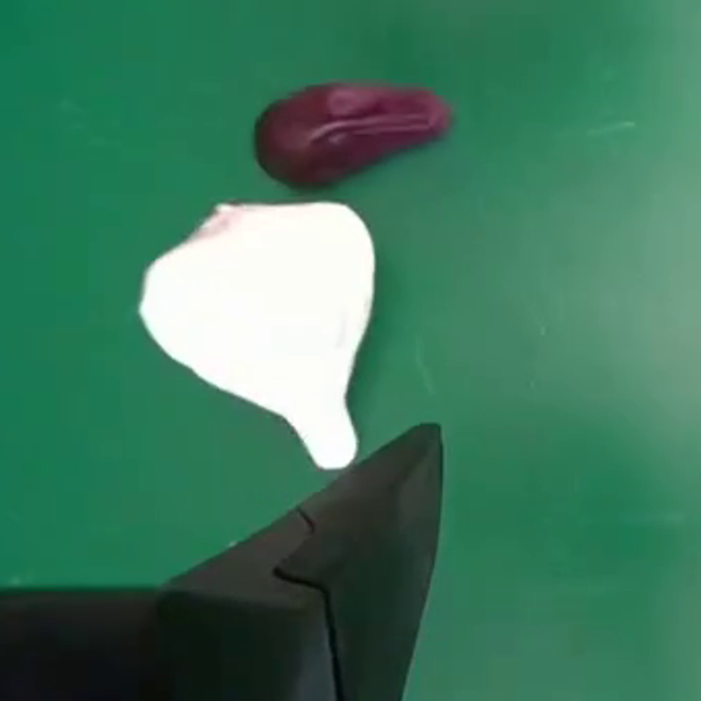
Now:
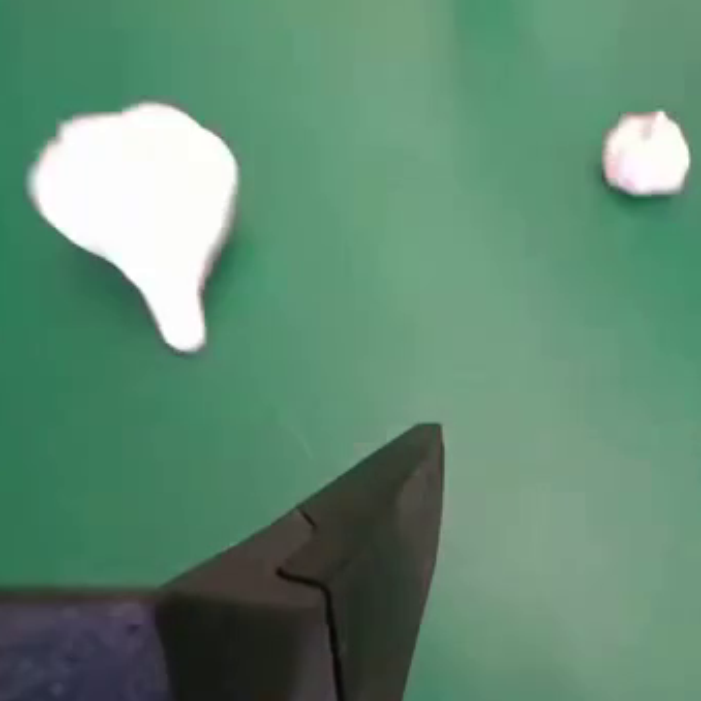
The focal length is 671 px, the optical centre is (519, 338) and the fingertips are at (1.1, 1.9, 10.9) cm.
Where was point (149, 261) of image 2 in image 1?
[287, 390]
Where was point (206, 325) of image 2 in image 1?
[356, 436]
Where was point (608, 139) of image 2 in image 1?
out of view
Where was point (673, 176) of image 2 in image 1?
out of view
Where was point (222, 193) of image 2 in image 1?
[361, 290]
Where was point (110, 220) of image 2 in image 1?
[234, 355]
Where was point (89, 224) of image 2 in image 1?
[214, 360]
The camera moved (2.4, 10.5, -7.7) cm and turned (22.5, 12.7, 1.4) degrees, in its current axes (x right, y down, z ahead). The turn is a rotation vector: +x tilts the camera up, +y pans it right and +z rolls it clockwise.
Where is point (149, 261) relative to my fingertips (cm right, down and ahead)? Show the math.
Same point in image 1: (287, 390)
Lens distortion: small
With the camera's turn undone = (287, 390) rotated by (-22.5, -12.7, -1.4) degrees = (62, 715)
Shift in y = 715 − 261 = 454 px
Pixels from centre = 715 − 338 = 377 px
Depth = (focal length × move down − pixels from centre × move ahead) / shift = (671 × 10.5 − 377 × (-7.7)) / 454 = (7045.5 − (-2902.9)) / 454 = 9948.4 / 454 = 21.9 cm
Right of the camera = (x − centre x) × depth / focal length = (149 − 519) × 21.9 / 671 = -12.1 cm
Down from the camera = (y − centre y) × depth / focal length = (261 − 338) × 21.9 / 671 = -2.5 cm
From the fingertips = (right, down, depth) − fingertips = (-12.1, -2.5, 21.9) − (1.1, 1.9, 10.9) = (-13.2, -4.4, 11.0) cm
Between the fingers? no
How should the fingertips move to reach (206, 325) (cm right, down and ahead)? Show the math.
Same point in image 1: (356, 436)
Lens distortion: small
With the camera's turn undone = (356, 436) rotated by (-22.5, -12.7, -1.4) degrees = (149, 772)
Shift in y = 772 − 325 = 447 px
Pixels from centre = 772 − 338 = 434 px
Depth = (focal length × move down − pixels from centre × move ahead) / shift = (671 × 10.5 − 434 × (-7.7)) / 447 = (7045.5 − (-3341.8)) / 447 = 10387.3 / 447 = 23.2 cm
Right of the camera = (x − centre x) × depth / focal length = (206 − 519) × 23.2 / 671 = -10.8 cm
Down from the camera = (y − centre y) × depth / focal length = (325 − 338) × 23.2 / 671 = -0.4 cm
From the fingertips = (right, down, depth) − fingertips = (-10.8, -0.4, 23.2) − (1.1, 1.9, 10.9) = (-11.9, -2.3, 12.3) cm
Between the fingers? no
